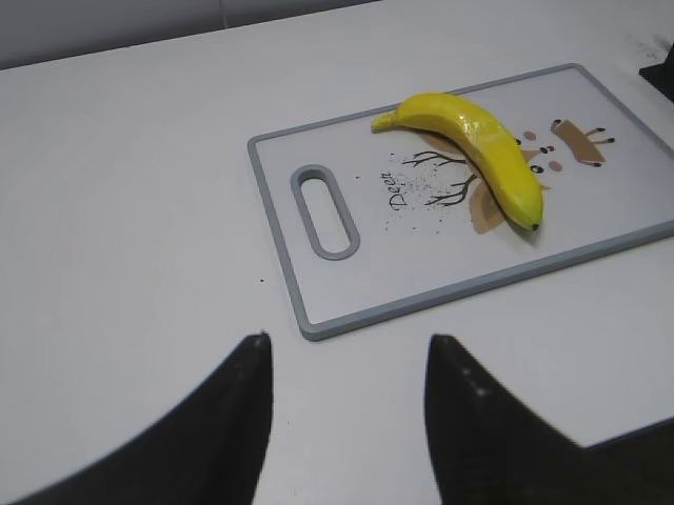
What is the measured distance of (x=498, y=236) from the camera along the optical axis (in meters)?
0.42

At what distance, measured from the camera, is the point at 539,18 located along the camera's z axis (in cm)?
62.1

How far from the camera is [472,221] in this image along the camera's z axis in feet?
1.40

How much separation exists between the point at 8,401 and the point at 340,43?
0.48 metres

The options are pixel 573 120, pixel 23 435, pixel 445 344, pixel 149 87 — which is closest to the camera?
pixel 445 344

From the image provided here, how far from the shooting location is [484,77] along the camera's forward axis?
21.79 inches

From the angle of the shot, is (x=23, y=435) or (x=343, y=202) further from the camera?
(x=343, y=202)

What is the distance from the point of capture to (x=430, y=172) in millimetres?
463

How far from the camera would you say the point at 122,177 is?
0.48m

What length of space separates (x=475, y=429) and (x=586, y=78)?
1.798 ft

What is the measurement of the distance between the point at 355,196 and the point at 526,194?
5.47 inches

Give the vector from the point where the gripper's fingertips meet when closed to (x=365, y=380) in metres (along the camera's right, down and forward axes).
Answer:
(0.016, 0.066, 0.232)

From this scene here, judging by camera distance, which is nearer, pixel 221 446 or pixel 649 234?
pixel 221 446

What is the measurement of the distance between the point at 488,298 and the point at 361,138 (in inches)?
7.80

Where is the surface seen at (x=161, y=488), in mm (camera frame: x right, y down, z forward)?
(-21, 30, 63)

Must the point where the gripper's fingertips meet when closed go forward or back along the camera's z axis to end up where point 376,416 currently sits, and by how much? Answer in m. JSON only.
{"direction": "forward", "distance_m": 0.217}

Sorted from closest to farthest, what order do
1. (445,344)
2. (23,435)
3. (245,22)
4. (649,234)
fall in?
(445,344), (23,435), (649,234), (245,22)

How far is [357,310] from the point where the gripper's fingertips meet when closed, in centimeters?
26.1

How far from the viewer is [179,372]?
36.1 cm

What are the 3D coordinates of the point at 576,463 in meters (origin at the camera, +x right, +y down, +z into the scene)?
(0.032, 0.031, 0.070)

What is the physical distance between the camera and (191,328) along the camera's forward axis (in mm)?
382

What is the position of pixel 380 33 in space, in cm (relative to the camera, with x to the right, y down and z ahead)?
(4.8, -24.1, 61.5)

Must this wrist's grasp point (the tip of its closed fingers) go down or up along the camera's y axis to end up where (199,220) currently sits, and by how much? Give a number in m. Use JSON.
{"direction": "up", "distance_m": 0.046}

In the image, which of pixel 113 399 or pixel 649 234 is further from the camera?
pixel 649 234

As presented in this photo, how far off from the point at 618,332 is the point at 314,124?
1.044ft

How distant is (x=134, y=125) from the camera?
1.727 feet

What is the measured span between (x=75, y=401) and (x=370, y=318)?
20.8 cm
